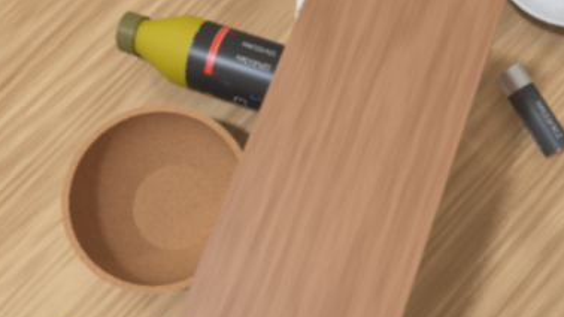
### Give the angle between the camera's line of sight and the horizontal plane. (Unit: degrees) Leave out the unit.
76

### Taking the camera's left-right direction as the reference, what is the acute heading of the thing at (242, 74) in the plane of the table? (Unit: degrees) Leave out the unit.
20

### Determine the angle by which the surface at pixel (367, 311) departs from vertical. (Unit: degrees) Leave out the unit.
90

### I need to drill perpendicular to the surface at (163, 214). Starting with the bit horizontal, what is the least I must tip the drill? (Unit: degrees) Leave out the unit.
90

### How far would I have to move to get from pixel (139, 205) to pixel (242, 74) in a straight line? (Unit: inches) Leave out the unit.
4.9

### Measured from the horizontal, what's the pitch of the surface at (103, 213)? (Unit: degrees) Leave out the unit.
53

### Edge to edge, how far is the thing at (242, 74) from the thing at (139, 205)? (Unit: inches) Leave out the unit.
0.9

